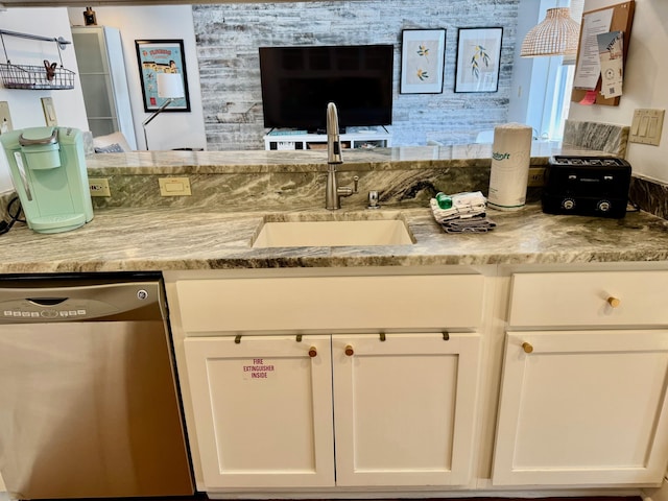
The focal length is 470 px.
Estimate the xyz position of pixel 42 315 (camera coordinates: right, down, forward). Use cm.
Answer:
(-77, 17, 123)

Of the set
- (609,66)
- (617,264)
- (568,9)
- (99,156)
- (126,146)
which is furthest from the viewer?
(126,146)

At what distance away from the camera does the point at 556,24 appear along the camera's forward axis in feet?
10.1

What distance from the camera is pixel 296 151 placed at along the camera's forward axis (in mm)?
2010

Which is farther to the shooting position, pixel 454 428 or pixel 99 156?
pixel 99 156

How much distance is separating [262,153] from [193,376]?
1006 millimetres

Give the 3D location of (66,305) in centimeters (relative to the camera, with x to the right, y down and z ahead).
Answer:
(-70, 14, 121)

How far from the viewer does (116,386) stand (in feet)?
4.29

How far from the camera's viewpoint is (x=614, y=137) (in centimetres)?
162

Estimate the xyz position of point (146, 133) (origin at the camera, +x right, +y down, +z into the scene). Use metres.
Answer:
(-2.23, -1.40, 5.55)

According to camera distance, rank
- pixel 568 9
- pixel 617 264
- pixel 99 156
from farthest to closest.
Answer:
pixel 568 9, pixel 99 156, pixel 617 264

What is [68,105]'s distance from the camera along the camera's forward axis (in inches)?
84.7

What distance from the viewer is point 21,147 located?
135cm

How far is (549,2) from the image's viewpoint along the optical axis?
4.50 m

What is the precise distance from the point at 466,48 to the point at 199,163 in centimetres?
429

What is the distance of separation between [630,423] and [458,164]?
3.16ft

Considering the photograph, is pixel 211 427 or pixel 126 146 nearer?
pixel 211 427

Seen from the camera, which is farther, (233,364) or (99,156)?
(99,156)

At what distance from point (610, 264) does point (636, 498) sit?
0.88 metres

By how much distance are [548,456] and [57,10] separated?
2.62m

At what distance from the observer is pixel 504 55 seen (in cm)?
506

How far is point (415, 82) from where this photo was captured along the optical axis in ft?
17.1

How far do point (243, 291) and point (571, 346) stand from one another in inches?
35.4
